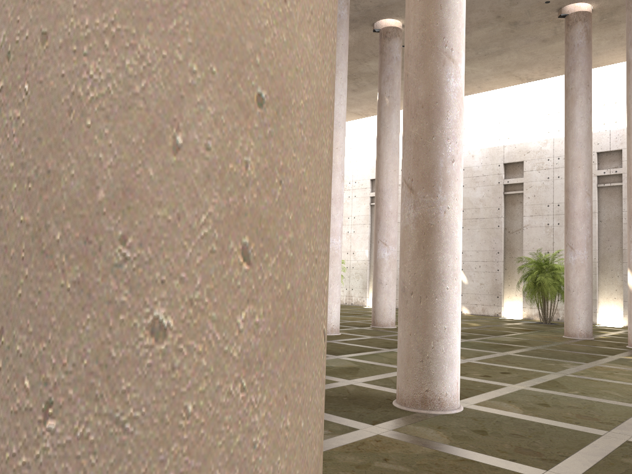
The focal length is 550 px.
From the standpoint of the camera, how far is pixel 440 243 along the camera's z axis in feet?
22.3

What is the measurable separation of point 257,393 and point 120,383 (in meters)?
0.22

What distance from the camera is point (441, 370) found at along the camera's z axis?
6.69m

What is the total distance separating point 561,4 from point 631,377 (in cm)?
1264

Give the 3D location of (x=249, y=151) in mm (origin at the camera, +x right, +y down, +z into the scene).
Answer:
(-109, -140, 900)

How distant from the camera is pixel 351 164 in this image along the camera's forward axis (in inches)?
1293

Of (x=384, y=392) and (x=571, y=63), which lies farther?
(x=571, y=63)

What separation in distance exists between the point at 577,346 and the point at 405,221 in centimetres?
995

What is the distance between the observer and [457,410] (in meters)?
6.75

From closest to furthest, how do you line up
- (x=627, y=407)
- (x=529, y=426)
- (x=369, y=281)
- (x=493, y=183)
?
(x=529, y=426)
(x=627, y=407)
(x=493, y=183)
(x=369, y=281)

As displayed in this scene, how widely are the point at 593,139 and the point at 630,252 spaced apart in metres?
10.6

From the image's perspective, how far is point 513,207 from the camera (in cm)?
2607

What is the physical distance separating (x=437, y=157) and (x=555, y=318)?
65.8 feet

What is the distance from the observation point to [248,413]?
88 cm

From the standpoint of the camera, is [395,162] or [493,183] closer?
[395,162]

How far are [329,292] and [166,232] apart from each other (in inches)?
575

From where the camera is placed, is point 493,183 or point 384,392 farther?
point 493,183

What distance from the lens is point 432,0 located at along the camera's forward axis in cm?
704

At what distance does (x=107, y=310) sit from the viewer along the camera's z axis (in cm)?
79

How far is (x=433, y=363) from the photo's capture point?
6.69m

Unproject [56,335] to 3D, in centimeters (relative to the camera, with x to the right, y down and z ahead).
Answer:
(-37, 14, 79)

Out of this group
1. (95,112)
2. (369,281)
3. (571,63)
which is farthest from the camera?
(369,281)

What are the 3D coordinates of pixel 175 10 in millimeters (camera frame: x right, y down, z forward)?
(-217, -350, 847)
